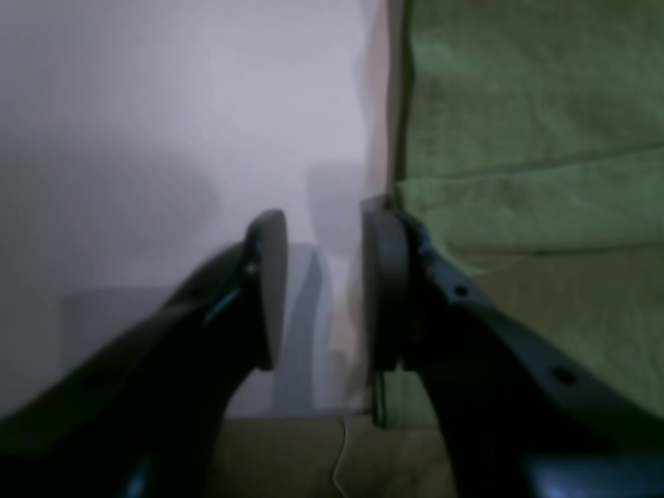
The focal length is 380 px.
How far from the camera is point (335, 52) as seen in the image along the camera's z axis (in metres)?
0.16

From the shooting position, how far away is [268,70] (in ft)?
0.53

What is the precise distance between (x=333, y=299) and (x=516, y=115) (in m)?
0.11

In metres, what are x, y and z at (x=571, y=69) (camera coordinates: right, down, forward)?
(0.103, -0.077, 0.160)

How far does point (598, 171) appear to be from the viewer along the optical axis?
162mm

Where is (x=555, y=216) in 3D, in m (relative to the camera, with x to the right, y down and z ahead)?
(0.095, -0.014, 0.159)

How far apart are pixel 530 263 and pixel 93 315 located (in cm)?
20.4

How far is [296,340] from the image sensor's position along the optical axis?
0.580ft

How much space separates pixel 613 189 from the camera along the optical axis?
0.16 meters

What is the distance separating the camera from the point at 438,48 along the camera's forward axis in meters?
0.15

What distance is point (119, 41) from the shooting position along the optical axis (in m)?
0.16

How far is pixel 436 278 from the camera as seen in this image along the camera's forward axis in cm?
8.7

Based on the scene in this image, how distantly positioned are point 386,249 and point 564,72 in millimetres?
132

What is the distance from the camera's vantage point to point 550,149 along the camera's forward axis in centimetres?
16.4

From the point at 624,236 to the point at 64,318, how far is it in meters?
0.26

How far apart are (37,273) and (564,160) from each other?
0.797 feet

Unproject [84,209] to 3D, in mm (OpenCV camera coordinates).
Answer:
(-111, -18, 168)

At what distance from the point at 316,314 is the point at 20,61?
0.17 metres
